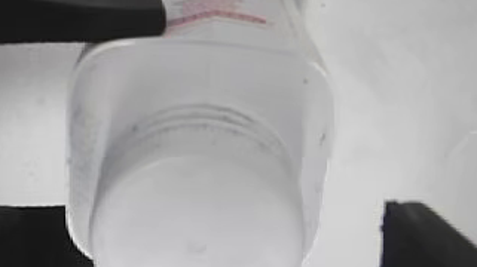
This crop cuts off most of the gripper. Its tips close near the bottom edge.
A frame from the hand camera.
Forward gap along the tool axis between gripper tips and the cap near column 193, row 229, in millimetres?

about 7 mm

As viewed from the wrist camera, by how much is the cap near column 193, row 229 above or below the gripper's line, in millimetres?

1 mm up

